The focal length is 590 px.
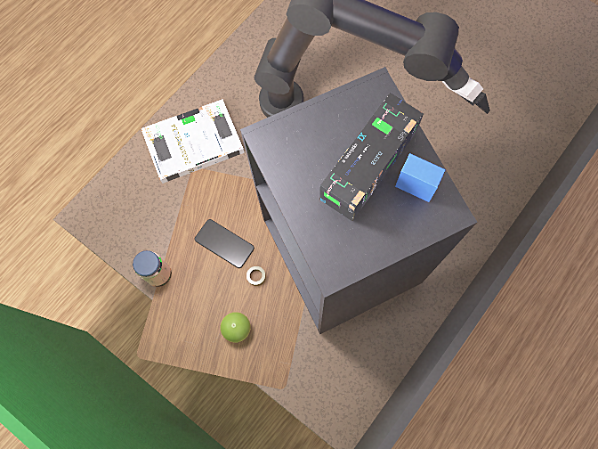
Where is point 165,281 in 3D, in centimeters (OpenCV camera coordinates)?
(-33.9, 14.6, 152.7)

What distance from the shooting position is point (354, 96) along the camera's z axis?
1.095 metres

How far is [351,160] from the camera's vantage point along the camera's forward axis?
3.220 ft

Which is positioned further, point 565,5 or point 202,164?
point 565,5

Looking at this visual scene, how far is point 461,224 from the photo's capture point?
3.343 ft

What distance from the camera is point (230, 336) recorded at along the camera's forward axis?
4.752 ft

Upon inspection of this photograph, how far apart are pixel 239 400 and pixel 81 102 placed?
1418 millimetres

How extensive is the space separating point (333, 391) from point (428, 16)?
35.24 inches

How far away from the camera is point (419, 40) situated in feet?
3.938

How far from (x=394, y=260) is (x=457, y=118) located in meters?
0.814

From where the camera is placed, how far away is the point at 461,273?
154.2 centimetres

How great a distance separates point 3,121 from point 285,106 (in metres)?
1.526

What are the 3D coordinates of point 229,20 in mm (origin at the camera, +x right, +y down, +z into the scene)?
(-314, -921, 2702)

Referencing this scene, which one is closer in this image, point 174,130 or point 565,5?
point 174,130

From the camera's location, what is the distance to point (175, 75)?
103.32 inches

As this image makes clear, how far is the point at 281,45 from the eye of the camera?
4.474ft

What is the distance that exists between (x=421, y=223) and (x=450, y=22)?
464 mm

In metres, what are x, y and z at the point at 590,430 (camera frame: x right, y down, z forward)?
(1.085, 0.768, 2.161)

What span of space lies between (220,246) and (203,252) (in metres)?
0.048

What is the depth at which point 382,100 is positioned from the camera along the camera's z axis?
1.092 m
